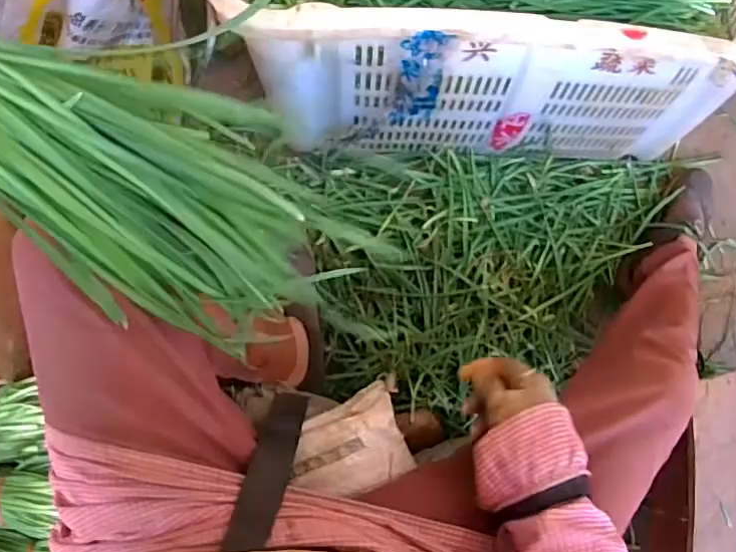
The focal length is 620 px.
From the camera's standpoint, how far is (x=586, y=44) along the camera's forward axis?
0.542 metres

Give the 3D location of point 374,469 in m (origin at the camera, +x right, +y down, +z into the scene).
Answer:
(0.012, 0.167, 0.524)

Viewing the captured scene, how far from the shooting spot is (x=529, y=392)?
1.558 ft

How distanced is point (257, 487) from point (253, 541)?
0.179 feet

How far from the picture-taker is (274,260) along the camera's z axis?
1.324ft

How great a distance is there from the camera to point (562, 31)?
0.528 metres

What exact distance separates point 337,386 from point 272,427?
0.299 metres

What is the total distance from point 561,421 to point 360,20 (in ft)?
1.207

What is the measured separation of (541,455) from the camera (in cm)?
42.3

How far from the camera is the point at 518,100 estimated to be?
0.676 meters

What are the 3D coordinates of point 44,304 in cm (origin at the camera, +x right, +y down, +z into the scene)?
(-23.9, 2.3, 41.5)

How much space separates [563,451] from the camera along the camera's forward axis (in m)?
0.426

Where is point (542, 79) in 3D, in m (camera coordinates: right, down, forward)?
(0.202, -0.205, 0.633)

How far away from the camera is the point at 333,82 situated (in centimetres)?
64.7

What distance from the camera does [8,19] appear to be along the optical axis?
558mm
